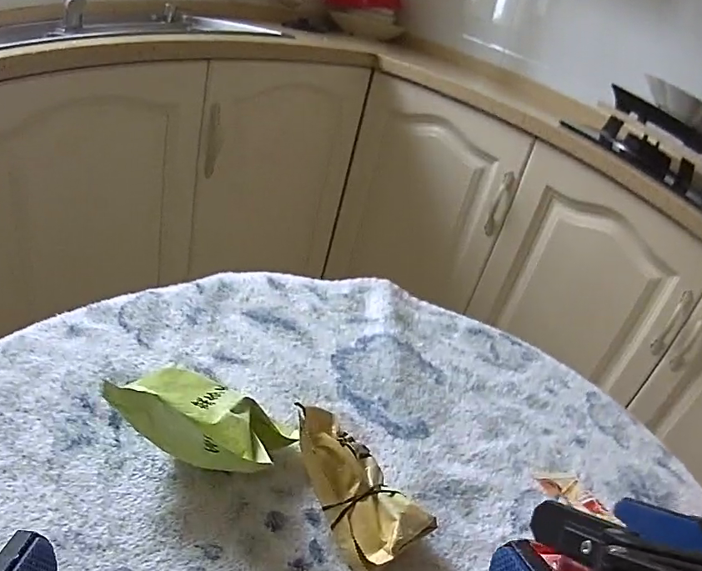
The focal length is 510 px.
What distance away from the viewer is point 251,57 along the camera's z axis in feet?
2.823

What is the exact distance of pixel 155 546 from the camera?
0.181 m

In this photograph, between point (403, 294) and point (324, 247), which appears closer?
point (403, 294)

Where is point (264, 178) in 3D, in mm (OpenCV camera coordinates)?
(-165, -216, 1041)

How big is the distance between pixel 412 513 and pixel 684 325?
2.735 feet

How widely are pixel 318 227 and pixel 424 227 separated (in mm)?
257

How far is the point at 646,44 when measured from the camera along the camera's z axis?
3.804 feet

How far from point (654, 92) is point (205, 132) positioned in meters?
0.902

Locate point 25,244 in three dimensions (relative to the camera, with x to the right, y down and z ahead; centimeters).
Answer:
(-49.2, -8.5, 70.9)

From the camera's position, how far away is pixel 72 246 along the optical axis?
2.559 feet

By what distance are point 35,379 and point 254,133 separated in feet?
2.624

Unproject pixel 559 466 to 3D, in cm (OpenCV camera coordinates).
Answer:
(12.5, 9.9, 28.2)

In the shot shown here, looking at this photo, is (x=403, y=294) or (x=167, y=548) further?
(x=403, y=294)

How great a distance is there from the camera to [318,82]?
1.009 meters

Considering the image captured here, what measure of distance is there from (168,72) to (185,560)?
2.515 ft

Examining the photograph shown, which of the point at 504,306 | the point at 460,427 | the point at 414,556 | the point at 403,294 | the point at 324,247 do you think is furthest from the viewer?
the point at 324,247

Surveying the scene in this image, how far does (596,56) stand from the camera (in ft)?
4.159

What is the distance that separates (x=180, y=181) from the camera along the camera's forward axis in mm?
888

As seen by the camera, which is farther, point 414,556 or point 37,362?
point 37,362

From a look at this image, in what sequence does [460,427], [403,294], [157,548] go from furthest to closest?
[403,294], [460,427], [157,548]

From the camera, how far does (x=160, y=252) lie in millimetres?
935

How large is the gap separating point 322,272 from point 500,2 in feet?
3.271

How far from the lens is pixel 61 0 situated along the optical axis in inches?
37.72
